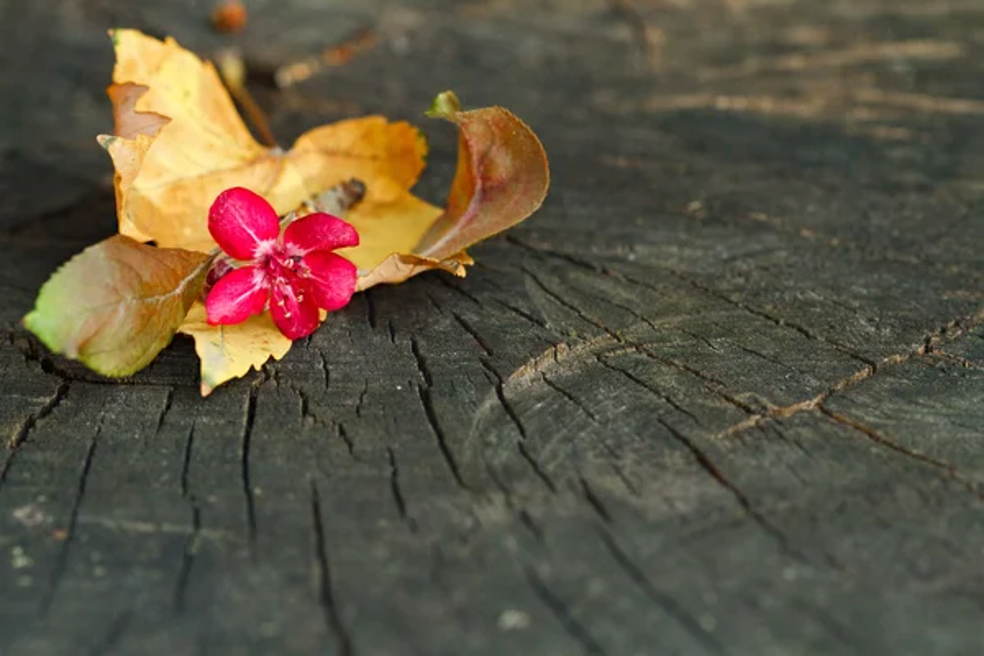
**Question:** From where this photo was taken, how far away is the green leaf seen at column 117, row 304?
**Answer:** Approximately 15.3 inches

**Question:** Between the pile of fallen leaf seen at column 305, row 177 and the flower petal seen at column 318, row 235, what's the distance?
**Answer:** Approximately 2.2 inches

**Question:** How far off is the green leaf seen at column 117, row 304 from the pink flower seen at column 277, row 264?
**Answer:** Approximately 1.7 inches

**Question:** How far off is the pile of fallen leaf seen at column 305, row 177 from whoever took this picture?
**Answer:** Approximately 18.3 inches

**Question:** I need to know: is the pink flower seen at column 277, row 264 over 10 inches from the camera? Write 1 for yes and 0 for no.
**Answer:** 1

